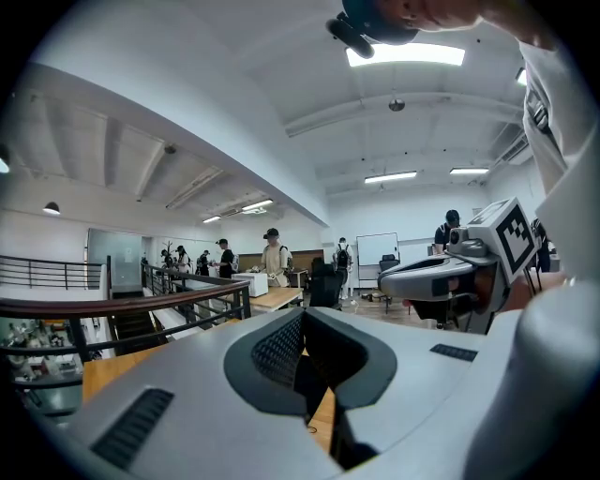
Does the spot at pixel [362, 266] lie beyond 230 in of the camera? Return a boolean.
false

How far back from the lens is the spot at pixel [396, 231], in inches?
approximately 145.8 in

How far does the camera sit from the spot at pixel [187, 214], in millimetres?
approximately 5135 mm

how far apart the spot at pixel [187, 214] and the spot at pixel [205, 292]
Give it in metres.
approximately 6.167 m

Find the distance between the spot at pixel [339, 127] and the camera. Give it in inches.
approximately 85.9 in

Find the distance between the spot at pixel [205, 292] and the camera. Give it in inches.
approximately 34.3 in

